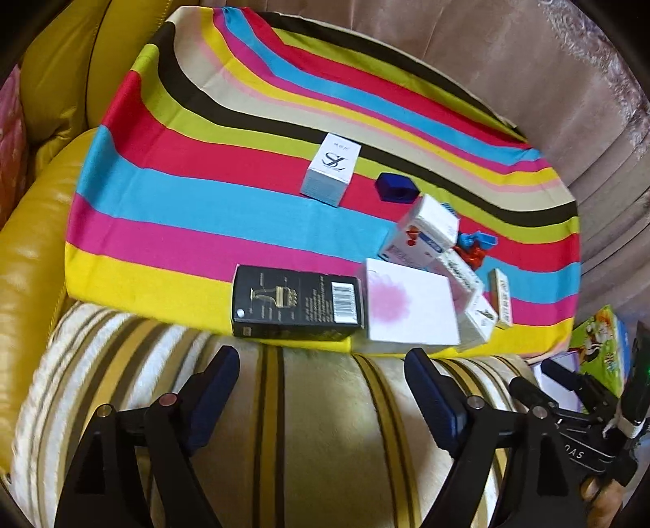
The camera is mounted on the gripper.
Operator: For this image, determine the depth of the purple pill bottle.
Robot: Purple pill bottle not found.
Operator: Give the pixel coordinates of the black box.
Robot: 297,307
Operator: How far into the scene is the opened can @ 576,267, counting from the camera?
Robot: Not found.
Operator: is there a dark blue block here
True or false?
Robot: True.
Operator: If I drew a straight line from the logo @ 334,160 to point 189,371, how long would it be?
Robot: Approx. 22.0 cm.
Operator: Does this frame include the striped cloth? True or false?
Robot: True.
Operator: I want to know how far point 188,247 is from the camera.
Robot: Approx. 18.5 cm.
